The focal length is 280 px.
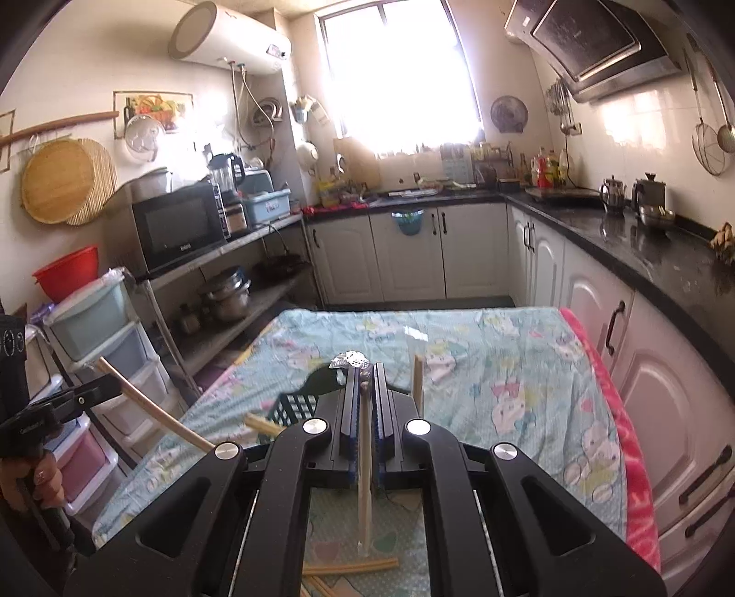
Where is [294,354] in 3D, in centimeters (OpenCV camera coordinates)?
(-16.2, 12.0, 62.5)

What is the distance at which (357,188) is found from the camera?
6.587 feet

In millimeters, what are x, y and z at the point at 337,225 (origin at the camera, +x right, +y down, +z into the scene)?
(-172, -479, 1725)

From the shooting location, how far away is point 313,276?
1.872m

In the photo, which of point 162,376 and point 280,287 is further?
point 280,287

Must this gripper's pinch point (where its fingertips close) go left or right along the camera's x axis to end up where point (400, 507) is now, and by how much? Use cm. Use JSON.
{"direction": "right", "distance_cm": 4.1}

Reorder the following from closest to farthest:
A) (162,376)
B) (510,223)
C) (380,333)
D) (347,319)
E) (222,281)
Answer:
(380,333)
(347,319)
(162,376)
(222,281)
(510,223)

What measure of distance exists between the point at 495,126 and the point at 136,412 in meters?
2.594

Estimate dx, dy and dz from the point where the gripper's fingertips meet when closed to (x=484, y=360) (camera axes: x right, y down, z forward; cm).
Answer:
(21.7, 7.0, 34.7)

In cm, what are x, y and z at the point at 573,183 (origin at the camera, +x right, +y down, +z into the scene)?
(128.0, -72.8, 126.5)

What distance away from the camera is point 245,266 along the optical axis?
1742 mm

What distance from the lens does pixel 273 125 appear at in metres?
1.683

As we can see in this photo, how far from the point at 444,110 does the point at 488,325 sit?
196.8 centimetres

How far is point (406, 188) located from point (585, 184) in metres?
1.318

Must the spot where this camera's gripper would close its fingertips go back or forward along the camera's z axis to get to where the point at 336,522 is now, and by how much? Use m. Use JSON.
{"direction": "forward", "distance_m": 0.131}

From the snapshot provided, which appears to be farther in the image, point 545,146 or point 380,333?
point 545,146

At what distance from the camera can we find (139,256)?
0.737 meters

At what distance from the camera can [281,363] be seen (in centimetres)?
60.0

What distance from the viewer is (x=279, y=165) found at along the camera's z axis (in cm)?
185.6

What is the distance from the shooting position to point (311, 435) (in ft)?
0.247

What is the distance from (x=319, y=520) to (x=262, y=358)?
43.5 centimetres

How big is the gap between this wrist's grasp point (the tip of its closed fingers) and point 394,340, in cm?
48.1

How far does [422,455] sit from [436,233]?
1632 millimetres

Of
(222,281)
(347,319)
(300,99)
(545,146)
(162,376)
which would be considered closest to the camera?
(347,319)

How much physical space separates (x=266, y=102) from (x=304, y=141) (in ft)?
1.479

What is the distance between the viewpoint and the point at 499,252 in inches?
60.36
